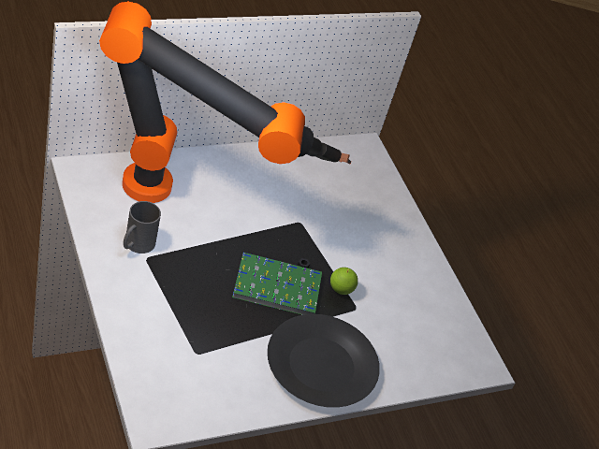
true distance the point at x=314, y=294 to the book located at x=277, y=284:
0.1 m
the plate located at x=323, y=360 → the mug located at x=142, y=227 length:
0.5 m
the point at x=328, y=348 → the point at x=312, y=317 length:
0.1 m
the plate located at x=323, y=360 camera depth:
2.6 m
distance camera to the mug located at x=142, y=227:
2.6 m
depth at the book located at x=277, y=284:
2.7 m
